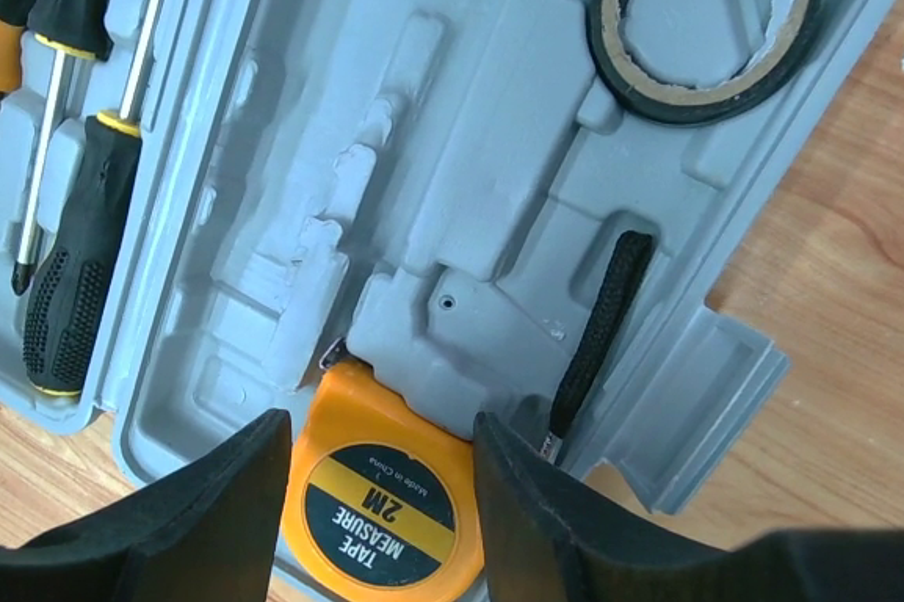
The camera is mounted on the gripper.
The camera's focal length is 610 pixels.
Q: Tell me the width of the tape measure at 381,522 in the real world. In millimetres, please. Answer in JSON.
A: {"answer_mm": 57}
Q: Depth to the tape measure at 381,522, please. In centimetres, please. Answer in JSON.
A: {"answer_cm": 15.7}
